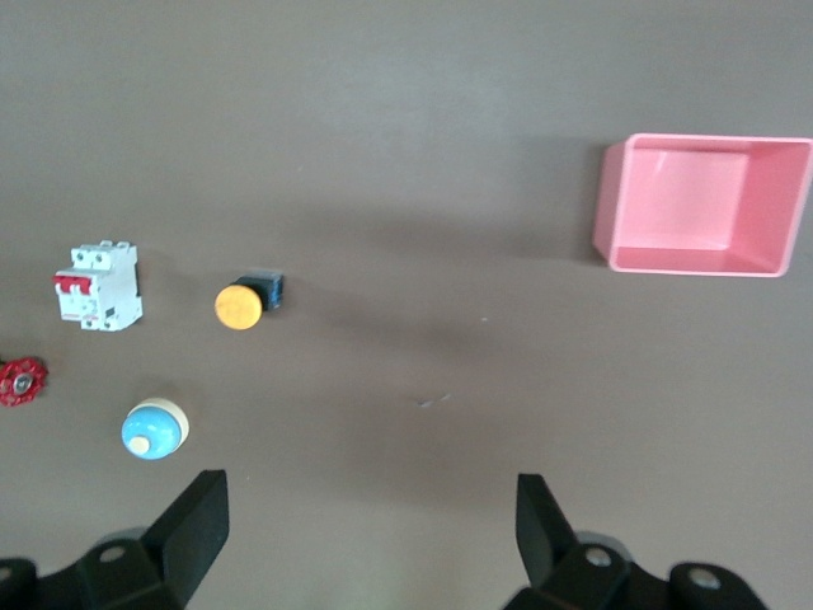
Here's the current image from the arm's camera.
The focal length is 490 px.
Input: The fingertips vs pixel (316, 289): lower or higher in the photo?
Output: In the photo, the fingertips appear lower than pixel (316, 289).
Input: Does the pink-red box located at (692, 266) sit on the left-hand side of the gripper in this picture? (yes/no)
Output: No.
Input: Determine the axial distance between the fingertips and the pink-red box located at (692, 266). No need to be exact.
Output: The pink-red box located at (692, 266) is 0.27 m ahead.
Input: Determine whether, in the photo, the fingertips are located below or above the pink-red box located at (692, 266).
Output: The fingertips appear below the pink-red box located at (692, 266) in the photo.
